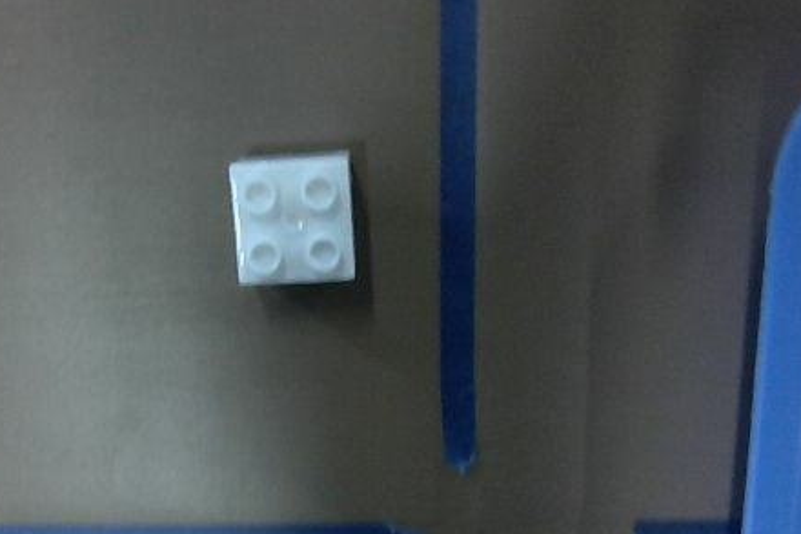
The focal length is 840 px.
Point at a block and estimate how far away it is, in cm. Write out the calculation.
Pixel: (290, 201)
Endpoints: (288, 155), (298, 283)
Apparent span = sqrt((298 - 288)^2 + (283 - 155)^2) = 128 px
Physical span ≈ 3.5 cm
Depth = focal length * physical span / apparent span = 840 * 3.5 / 128 = 23.0 cm
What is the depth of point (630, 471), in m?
0.252
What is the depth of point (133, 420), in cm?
25.9
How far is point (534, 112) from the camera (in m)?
0.232
